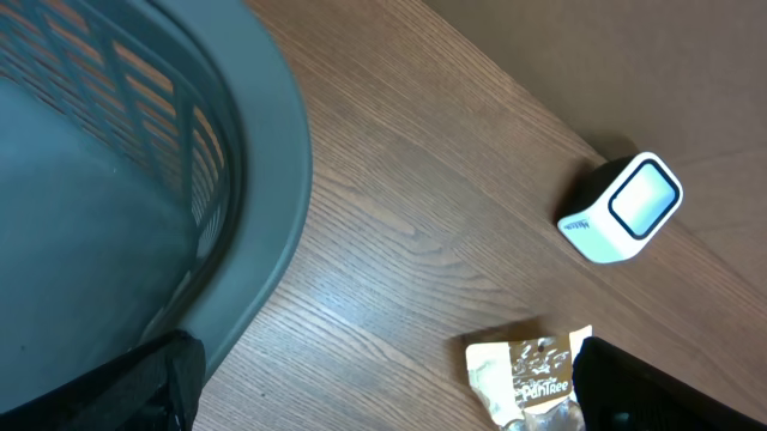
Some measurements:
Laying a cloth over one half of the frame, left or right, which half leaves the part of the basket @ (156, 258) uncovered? Right
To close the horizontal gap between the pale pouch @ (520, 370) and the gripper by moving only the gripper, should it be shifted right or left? Right
